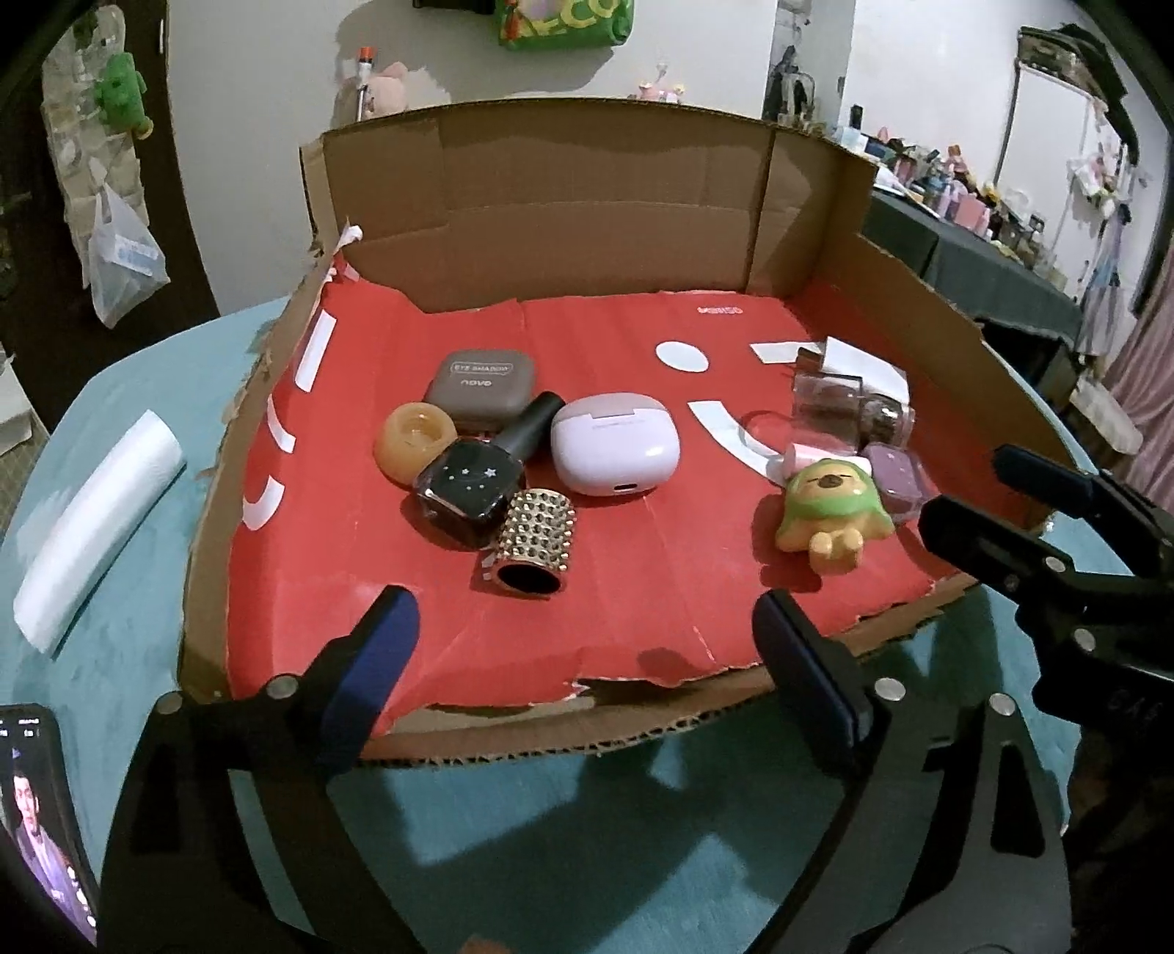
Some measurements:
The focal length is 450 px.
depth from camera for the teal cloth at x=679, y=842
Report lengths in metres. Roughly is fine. Roughly 0.10 metres
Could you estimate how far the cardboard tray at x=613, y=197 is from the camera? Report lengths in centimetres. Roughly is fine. Roughly 25 centimetres
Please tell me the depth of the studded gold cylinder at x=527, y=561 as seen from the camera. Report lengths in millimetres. Roughly 140 millimetres
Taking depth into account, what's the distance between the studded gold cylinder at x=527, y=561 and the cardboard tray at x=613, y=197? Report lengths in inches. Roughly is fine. Roughly 9 inches
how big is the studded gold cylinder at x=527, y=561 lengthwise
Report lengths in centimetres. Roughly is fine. Roughly 4 centimetres
